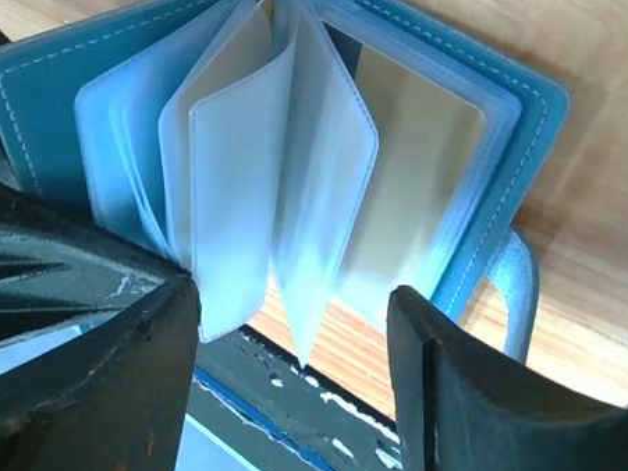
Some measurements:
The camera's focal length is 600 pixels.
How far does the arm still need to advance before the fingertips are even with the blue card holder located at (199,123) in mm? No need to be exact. 13
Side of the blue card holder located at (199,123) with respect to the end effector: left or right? left
